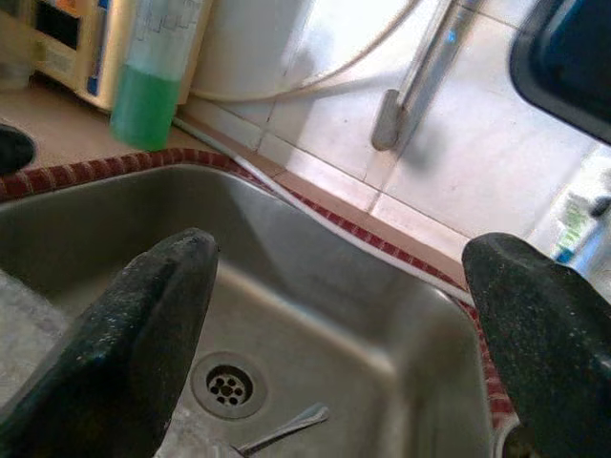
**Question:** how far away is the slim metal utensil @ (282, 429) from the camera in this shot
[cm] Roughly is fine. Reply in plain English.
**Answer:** Roughly 37 centimetres from the viewpoint.

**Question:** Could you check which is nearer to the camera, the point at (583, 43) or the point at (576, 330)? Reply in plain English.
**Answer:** The point at (576, 330), I think.

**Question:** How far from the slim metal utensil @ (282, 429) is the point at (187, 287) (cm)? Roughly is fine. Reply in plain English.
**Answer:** I'd say 35 centimetres.

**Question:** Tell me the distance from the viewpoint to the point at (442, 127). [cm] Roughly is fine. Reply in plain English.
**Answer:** Its depth is about 47 centimetres.

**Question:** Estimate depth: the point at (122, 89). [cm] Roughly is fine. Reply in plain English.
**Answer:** Its depth is about 39 centimetres.

